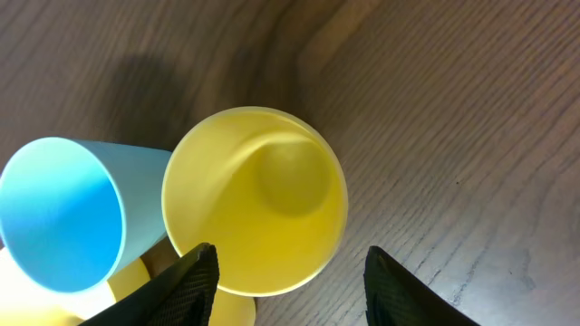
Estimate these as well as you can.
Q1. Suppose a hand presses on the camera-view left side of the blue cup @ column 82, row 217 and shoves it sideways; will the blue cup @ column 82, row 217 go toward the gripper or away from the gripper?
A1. toward the gripper

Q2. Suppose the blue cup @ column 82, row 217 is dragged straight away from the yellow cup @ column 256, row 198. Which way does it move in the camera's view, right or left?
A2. left

